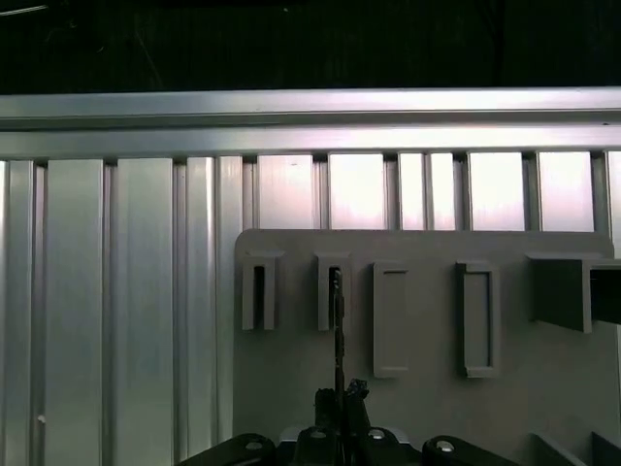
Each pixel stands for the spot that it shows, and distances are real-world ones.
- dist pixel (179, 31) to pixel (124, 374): 41in
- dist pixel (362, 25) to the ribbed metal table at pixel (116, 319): 41in
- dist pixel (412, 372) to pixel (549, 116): 6in
